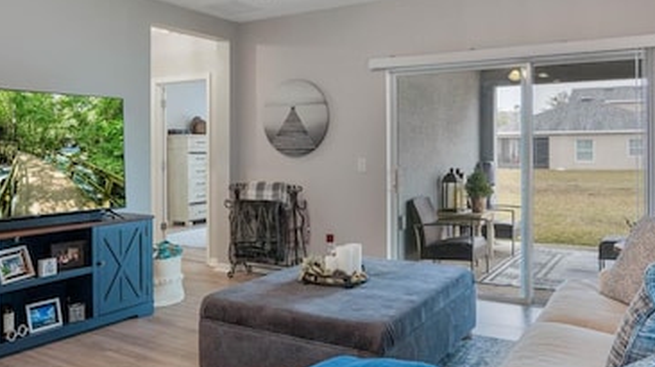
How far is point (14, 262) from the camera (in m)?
3.58
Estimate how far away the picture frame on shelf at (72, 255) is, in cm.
390.0
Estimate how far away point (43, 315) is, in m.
3.69
